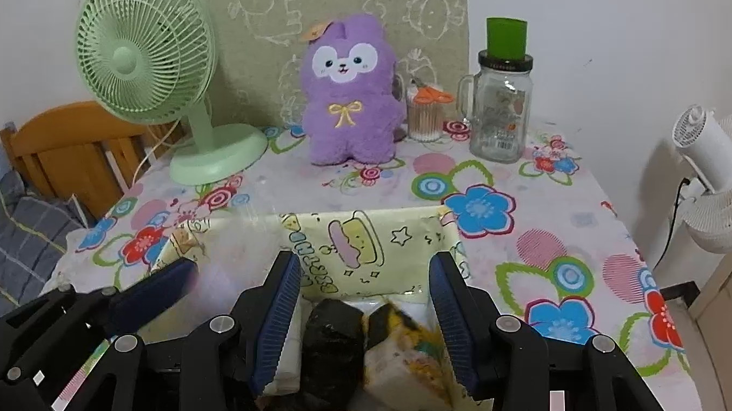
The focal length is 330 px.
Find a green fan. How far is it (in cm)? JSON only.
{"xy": [145, 43], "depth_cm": 30.1}
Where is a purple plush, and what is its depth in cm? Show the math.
Location: (353, 116)
Edges: (303, 90), (391, 88)
Size in pixels = √((391 - 303)² + (90 - 88)²) = 88 px
True size ≈ 12.5 cm
Distance from the camera = focal length × true size / size in pixels = 330 × 12.5 / 88 = 46.9 cm
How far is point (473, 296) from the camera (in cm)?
9.0
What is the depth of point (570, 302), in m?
0.233
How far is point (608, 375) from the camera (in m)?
0.051
